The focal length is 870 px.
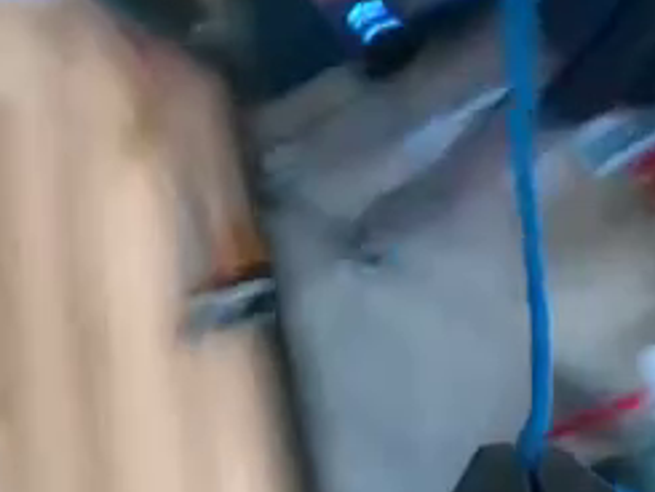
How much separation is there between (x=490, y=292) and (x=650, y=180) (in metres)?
1.24

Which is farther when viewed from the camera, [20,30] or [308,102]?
[308,102]

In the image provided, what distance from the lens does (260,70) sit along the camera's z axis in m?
2.54

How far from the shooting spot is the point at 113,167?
547 millimetres

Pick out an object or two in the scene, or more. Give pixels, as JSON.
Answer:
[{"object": "thin blue-violet cord", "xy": [525, 172]}]

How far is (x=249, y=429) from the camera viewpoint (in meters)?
0.54

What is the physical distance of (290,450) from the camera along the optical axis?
1.843 ft

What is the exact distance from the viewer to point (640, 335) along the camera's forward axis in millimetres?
4084

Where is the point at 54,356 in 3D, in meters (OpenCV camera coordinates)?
(-0.131, 0.055, 0.438)

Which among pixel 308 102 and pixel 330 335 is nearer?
pixel 330 335

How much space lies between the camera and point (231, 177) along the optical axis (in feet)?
2.13

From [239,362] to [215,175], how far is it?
0.14 metres

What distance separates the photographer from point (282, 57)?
250.1 centimetres

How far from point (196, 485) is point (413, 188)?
308.9 cm

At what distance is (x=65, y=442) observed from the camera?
0.42m

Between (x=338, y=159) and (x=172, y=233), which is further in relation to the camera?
(x=338, y=159)

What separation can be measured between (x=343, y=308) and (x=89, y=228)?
82.02 inches

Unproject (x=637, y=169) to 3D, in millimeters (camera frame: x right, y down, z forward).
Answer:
(1618, -399, 4351)
